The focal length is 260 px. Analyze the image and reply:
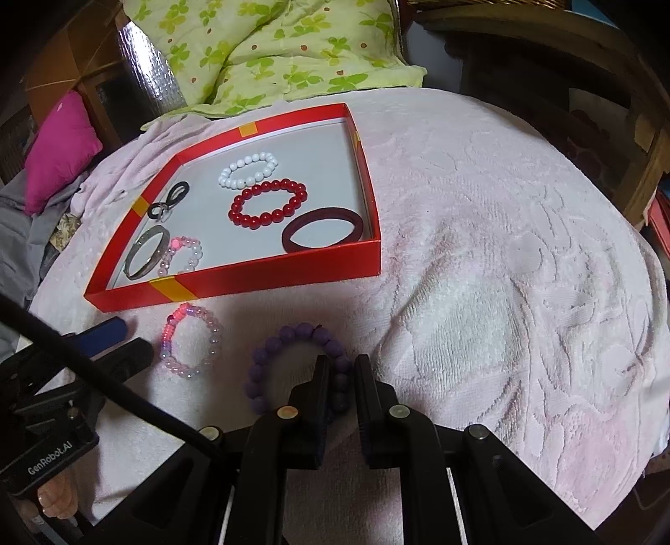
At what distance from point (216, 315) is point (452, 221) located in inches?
7.03

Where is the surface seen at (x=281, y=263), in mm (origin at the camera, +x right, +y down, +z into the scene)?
(-31, -17, 135)

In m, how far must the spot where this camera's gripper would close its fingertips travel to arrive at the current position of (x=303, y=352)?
0.021

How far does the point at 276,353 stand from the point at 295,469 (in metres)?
0.062

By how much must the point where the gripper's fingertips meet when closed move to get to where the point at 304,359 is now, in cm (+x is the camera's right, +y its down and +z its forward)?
(-1.9, -0.3, 0.0)

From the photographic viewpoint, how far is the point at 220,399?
0.403 feet

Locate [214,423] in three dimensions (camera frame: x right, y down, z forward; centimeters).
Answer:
(-6.8, 6.9, 11.6)

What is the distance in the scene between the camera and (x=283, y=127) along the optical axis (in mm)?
290

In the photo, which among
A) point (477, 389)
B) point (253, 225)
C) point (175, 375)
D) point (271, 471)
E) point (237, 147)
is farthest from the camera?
point (237, 147)

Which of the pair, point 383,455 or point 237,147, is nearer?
point 383,455

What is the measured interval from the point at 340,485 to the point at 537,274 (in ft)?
0.570

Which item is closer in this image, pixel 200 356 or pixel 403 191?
pixel 200 356

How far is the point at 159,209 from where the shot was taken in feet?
0.794

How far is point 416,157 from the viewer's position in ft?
0.747

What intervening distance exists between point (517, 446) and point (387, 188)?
0.208 meters

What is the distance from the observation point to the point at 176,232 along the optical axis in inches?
8.15

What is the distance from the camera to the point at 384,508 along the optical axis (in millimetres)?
86

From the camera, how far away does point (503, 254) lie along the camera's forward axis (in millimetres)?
151

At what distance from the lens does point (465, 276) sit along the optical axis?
0.144 m

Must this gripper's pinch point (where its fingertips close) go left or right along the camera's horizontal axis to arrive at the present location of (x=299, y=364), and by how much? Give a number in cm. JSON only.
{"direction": "left", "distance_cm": 2.2}

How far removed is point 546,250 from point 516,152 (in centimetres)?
17.8

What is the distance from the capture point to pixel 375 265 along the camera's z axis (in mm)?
143

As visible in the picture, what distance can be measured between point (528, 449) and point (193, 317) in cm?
21.4

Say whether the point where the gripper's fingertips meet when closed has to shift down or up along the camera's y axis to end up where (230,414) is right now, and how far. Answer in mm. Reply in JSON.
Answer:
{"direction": "down", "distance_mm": 27}

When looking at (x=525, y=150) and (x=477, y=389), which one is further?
(x=525, y=150)

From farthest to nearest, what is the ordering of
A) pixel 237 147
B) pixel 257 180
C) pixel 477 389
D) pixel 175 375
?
pixel 237 147, pixel 257 180, pixel 175 375, pixel 477 389

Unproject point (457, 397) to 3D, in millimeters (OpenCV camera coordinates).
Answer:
(57, 49, 108)
